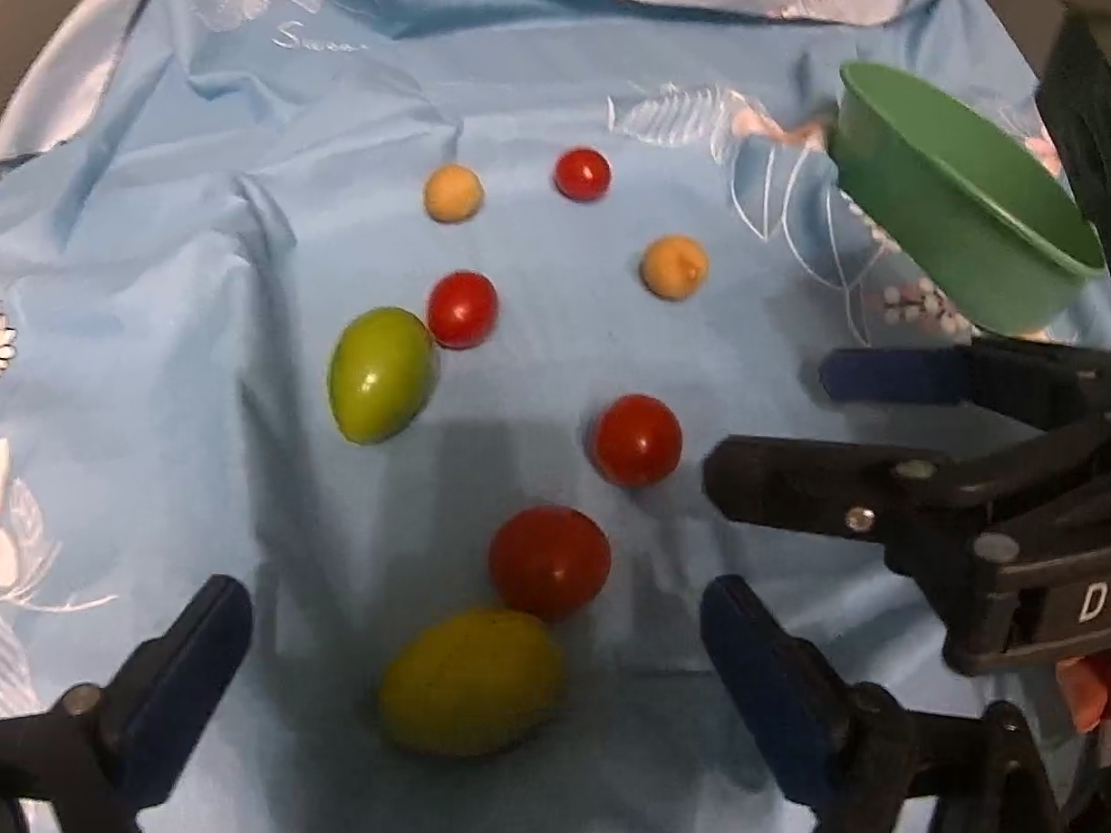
In the image, going from the dark red tomato located at (464, 300) to the yellow-green fruit located at (479, 677), is the direction up or down?
(A) down (B) up
A
Is the width of the dark red tomato located at (464, 300) shorter than 5cm?
(A) No (B) Yes
B
If the dark red tomato located at (464, 300) stays put, does the yellow-green fruit located at (479, 677) need a nudge closer to the camera or farther from the camera to meet it?
(A) farther (B) closer
A
